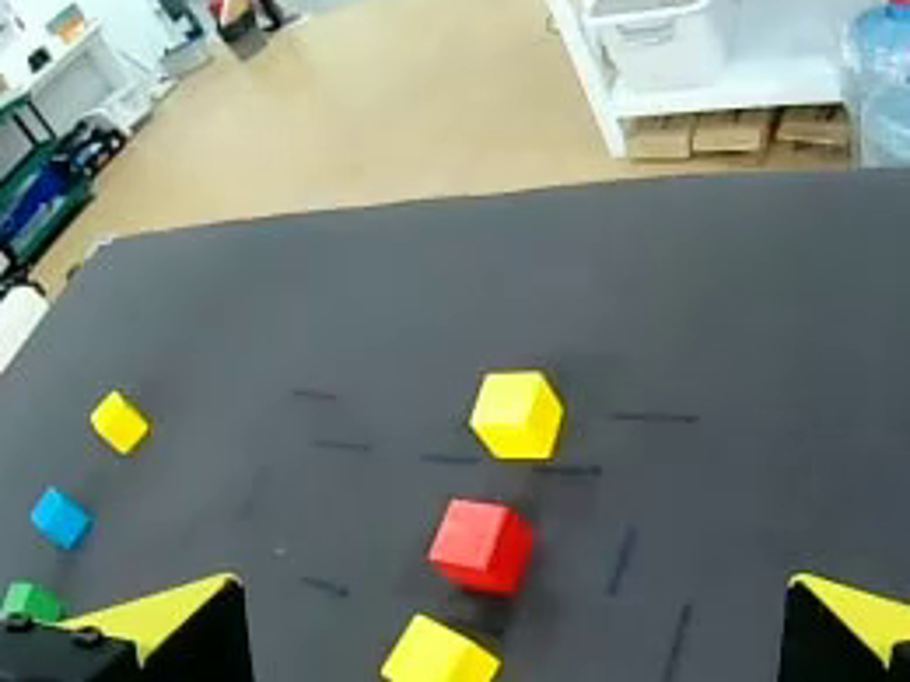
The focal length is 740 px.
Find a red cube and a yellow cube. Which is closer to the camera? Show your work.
Red cube: at (484, 543), depth ≈ 29.7 cm
Yellow cube: at (435, 666), depth ≈ 26.6 cm
Depths: 26.6 < 29.7
Closer: yellow cube
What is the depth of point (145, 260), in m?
0.71
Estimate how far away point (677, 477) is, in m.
0.32
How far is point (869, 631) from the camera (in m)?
0.08
